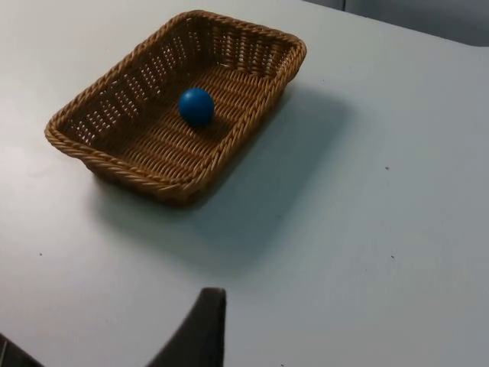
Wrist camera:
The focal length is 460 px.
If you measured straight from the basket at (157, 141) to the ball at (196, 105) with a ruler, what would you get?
It's about 65 mm.
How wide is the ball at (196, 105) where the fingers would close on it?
Around 43 mm, I'd say.
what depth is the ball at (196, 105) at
Around 549 mm.
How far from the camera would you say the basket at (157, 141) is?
The camera is 561 mm from the basket at (157, 141).
